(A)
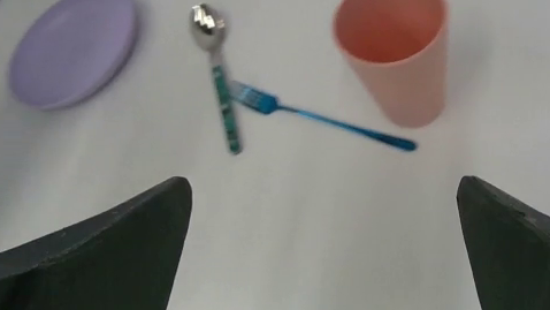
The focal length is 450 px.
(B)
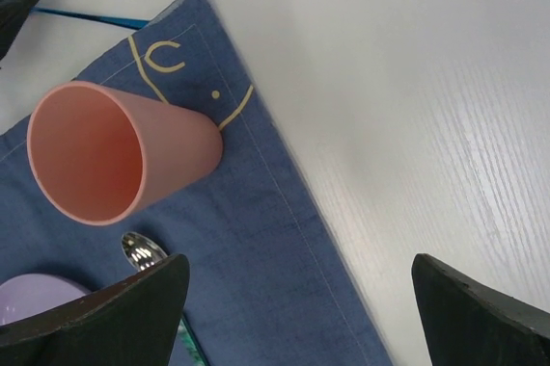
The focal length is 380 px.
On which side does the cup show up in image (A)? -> Right.
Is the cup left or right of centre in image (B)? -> Left.
